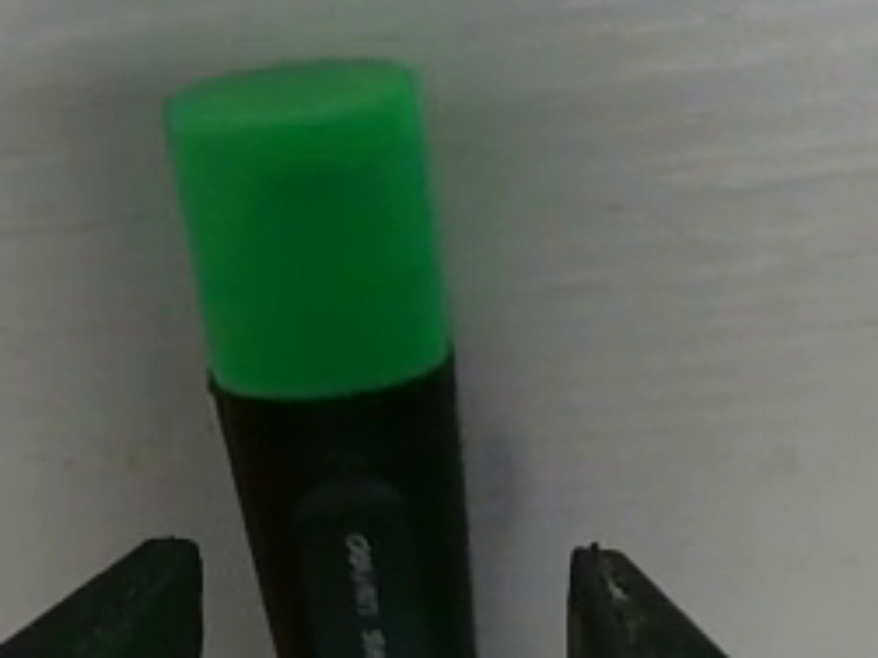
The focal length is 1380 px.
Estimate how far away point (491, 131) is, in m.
0.153
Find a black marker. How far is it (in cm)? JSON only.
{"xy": [302, 180], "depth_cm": 13.6}
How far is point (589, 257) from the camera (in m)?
0.161
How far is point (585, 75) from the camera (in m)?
0.150
